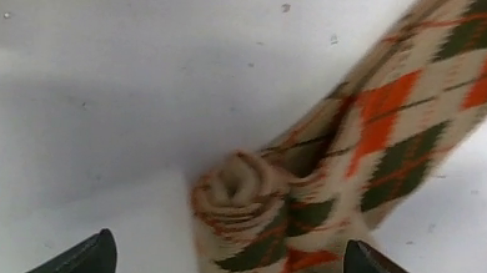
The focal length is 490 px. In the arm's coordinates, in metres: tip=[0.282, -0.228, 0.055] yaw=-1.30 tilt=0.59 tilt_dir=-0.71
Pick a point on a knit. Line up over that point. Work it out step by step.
Knit: at (280, 208)
Spot straight below the gripper: (172, 176)
Offset right in the image: about 0.031 m
Offset up in the image: about -0.008 m
Image right, in the arm's axes = (cos(yaw), sin(yaw)) = (cos(-1.30), sin(-1.30)) = (0.267, -0.964)
Image up, in the arm's axes = (-sin(yaw), cos(yaw)) = (0.964, 0.267)
Move = offset right * image right + offset up * image up = 0.031 * (0.267, -0.964) + (-0.008) * (0.964, 0.267) = (0.001, -0.032) m
New position = tip + move = (0.282, -0.228) + (0.001, -0.032) = (0.283, -0.260) m
Length of the move = sqrt(0.001^2 + (-0.032)^2) = 0.032 m
Lined up to begin with (within 0.02 m)? 0.032 >= 0.02, so no
